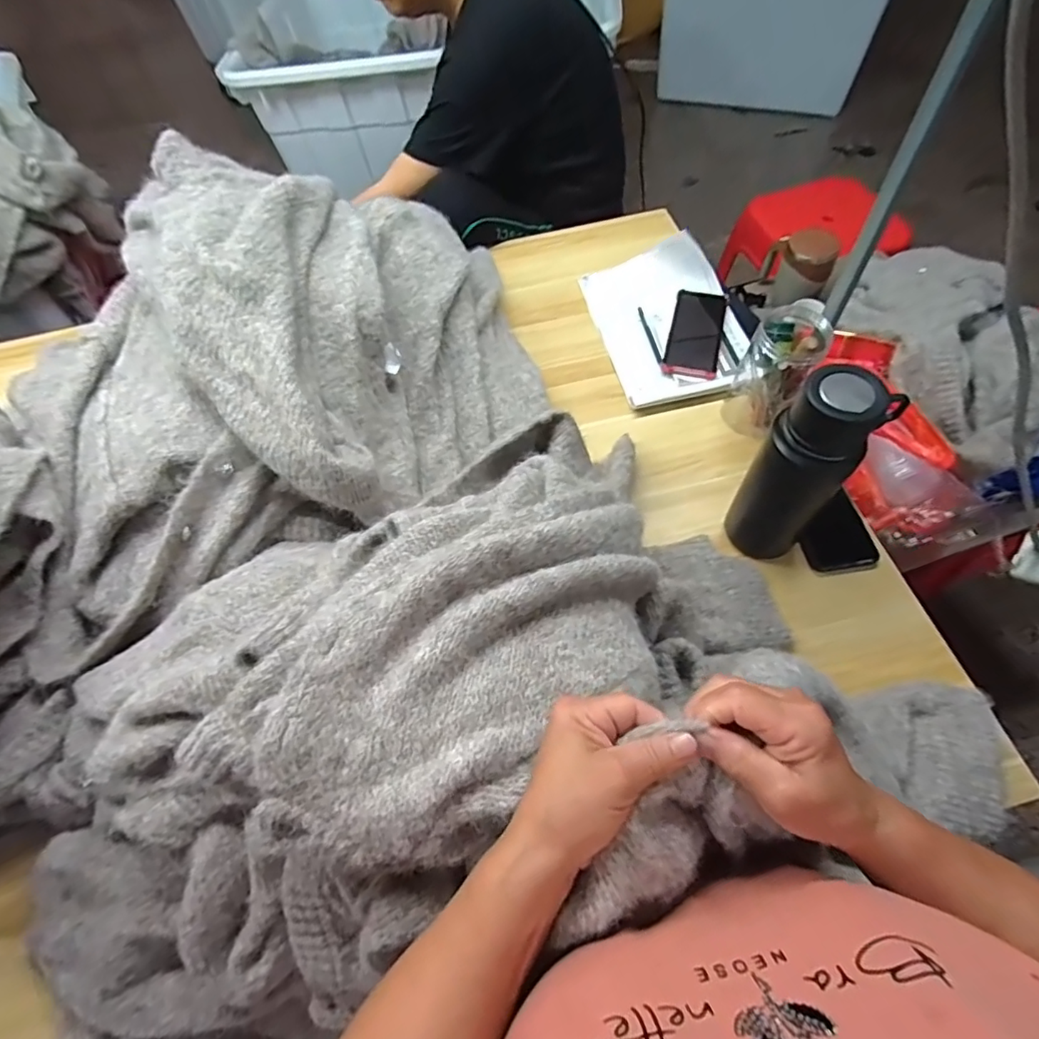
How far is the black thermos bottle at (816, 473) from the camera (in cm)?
55.4
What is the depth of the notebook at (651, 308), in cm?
83.1
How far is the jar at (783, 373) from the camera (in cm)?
69.3
